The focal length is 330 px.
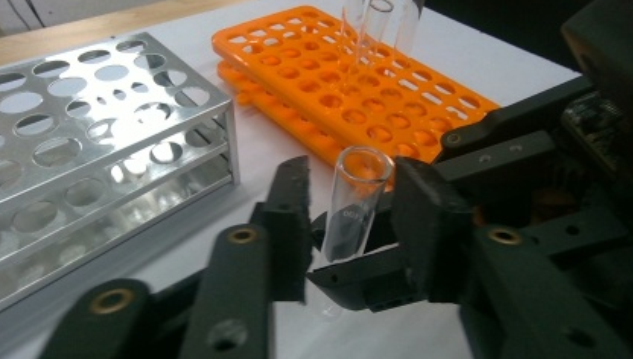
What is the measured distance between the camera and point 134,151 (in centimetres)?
16.5

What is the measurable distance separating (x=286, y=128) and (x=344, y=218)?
167 millimetres

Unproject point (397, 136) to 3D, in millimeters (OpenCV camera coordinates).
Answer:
(55, -29, 221)

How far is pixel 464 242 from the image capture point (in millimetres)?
73

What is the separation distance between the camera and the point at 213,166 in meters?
0.223

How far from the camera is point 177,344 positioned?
2.55 inches

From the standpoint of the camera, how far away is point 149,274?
0.636ft

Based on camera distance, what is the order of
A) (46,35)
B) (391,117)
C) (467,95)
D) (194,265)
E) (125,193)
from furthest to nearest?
(46,35)
(467,95)
(391,117)
(194,265)
(125,193)

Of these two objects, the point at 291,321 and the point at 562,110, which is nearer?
the point at 562,110

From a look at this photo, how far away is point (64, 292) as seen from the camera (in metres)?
0.183

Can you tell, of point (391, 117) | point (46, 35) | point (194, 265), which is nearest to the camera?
point (194, 265)

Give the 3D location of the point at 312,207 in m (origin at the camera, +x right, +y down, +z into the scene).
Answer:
(-0.003, 0.020, 0.237)

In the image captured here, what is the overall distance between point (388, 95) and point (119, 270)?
0.724ft

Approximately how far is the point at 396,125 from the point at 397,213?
0.147 meters

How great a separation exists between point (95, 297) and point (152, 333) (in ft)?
0.041

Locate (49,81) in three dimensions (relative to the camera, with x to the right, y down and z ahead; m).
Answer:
(-0.148, -0.055, 0.183)

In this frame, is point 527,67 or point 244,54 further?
point 527,67

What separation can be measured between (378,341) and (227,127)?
152mm

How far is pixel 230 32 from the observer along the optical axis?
28.9 cm

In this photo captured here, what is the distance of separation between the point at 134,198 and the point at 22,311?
0.264 feet

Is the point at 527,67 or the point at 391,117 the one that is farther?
the point at 527,67

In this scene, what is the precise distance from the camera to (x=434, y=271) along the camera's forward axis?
76 millimetres

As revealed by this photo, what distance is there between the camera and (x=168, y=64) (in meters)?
0.205
